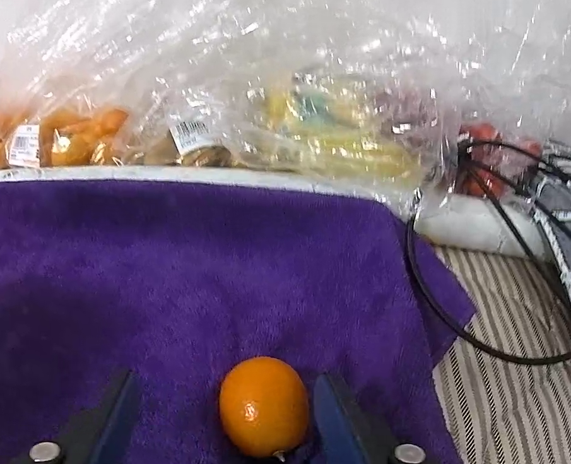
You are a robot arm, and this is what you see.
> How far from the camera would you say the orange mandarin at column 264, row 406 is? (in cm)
Somewhere near 11.7 centimeters.
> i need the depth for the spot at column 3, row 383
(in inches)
5.3 inches, roughly.
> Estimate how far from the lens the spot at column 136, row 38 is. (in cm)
I'd say 26.8 centimeters.
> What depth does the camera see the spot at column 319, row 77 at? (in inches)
Depth: 9.6 inches.
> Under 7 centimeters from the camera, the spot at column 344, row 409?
no
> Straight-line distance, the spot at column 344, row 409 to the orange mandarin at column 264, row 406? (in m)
They're about 0.038 meters apart.
